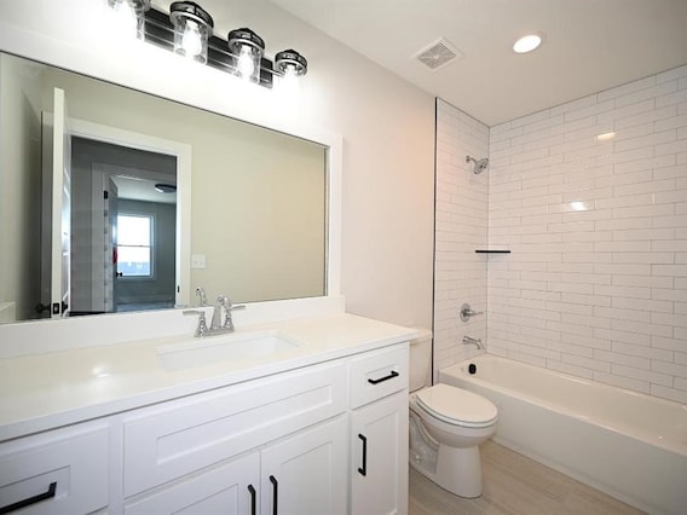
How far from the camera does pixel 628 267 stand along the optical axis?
76.8 inches

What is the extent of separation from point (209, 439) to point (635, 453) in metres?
2.10

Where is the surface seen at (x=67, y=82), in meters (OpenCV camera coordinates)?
(-0.94, -0.60, 1.06)

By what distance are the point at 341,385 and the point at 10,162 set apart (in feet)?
4.27

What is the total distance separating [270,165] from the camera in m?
1.53

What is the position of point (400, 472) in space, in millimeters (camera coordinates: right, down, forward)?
(258, 949, 1292)

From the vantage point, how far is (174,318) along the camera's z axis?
1.22m

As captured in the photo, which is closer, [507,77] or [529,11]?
[529,11]

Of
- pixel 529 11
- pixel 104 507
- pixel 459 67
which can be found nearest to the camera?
pixel 104 507

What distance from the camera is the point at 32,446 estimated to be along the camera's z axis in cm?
61

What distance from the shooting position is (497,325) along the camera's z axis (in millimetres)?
2651

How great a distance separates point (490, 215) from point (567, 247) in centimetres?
69

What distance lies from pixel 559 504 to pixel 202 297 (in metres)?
2.13

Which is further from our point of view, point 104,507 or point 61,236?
point 61,236

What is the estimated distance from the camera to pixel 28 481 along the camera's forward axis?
607 mm

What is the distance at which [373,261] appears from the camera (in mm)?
1878

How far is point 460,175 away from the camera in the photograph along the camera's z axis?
2445mm

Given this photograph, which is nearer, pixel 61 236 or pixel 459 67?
pixel 61 236

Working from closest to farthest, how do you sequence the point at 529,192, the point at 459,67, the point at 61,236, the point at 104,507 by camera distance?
the point at 104,507 → the point at 61,236 → the point at 459,67 → the point at 529,192

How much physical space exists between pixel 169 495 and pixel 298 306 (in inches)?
34.9

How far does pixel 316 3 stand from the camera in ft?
4.75

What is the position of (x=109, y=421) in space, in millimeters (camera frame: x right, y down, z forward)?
(-513, 361, 678)

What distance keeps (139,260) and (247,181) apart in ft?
1.88
